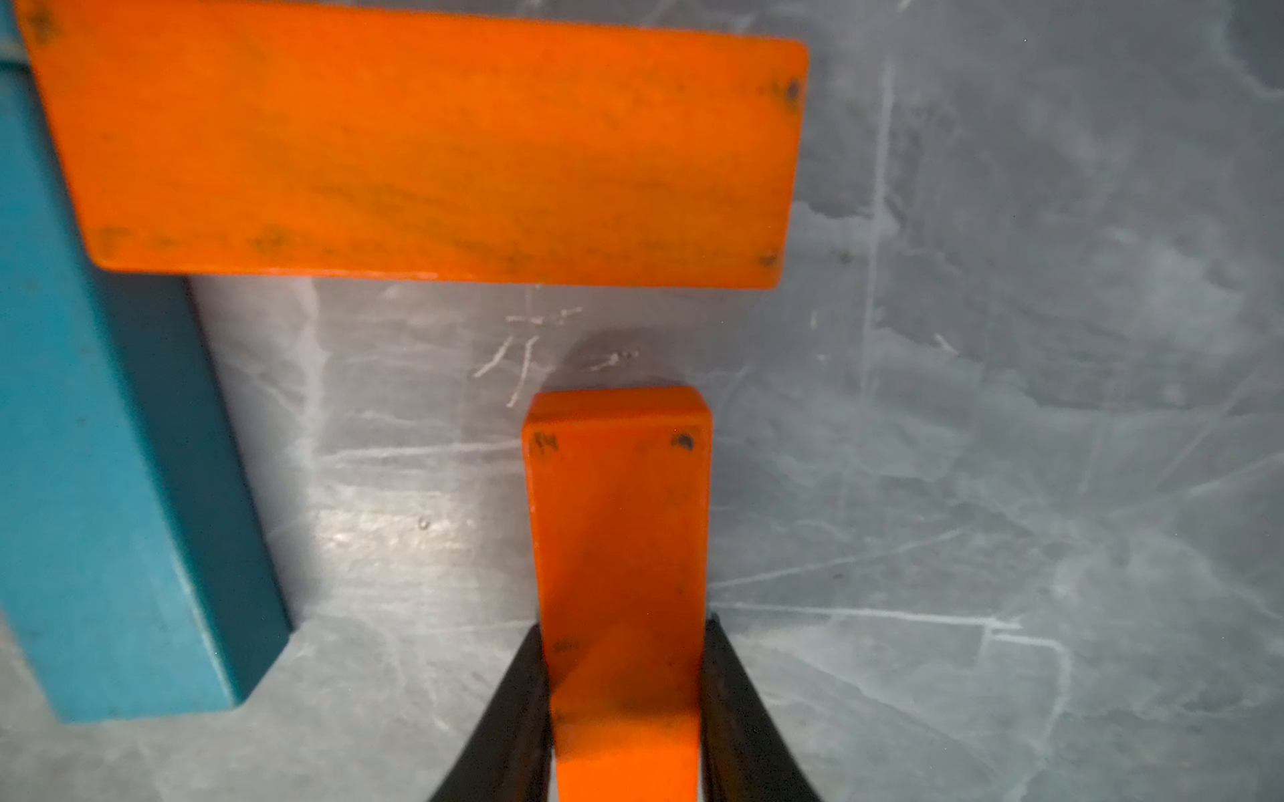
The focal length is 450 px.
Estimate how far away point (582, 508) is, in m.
0.071
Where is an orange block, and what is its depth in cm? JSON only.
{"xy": [617, 446], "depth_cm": 6.9}
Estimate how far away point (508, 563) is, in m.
0.091
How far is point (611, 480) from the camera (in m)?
0.070
